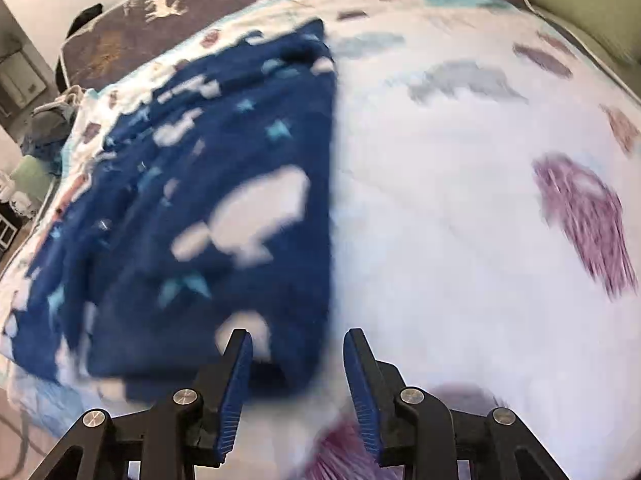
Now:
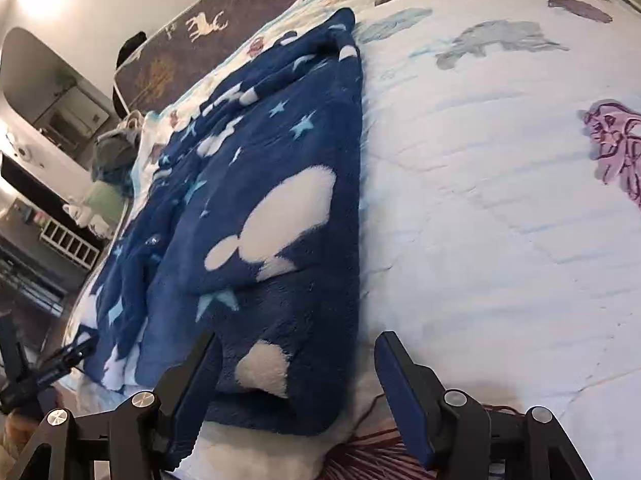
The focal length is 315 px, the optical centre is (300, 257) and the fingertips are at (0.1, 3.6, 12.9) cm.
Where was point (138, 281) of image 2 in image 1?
[83, 265]
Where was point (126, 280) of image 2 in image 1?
[71, 264]
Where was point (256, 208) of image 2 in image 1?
[227, 201]
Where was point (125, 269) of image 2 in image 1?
[71, 253]
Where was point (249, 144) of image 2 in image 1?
[215, 138]
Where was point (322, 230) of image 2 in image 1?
[298, 227]
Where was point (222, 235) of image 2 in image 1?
[189, 224]
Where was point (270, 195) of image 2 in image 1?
[242, 190]
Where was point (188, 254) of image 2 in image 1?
[149, 241]
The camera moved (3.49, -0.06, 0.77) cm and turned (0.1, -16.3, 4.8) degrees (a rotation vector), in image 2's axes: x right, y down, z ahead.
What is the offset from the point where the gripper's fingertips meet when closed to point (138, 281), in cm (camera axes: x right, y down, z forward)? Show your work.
Match in image 1: (83, 265)
Lens distortion: too large to triangulate
Estimated depth ≈ 26.0 cm
Right of the camera ≈ -14.8 cm
Down from the camera ≈ 2.1 cm
Offset = (right, down, depth) − fingertips = (-14.8, 2.1, 26.0) − (0.1, 3.6, 12.9) = (-14.9, -1.5, 13.1) cm
If I closed now, would that point be between the fingertips? no
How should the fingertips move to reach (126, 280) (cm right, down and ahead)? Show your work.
Match in image 1: (71, 264)
Lens distortion: too large to triangulate
Estimated depth ≈ 26.4 cm
Right of the camera ≈ -16.4 cm
Down from the camera ≈ 2.2 cm
Offset = (right, down, depth) − fingertips = (-16.4, 2.2, 26.4) − (0.1, 3.6, 12.9) = (-16.5, -1.4, 13.5) cm
If I closed now, would that point be between the fingertips? no
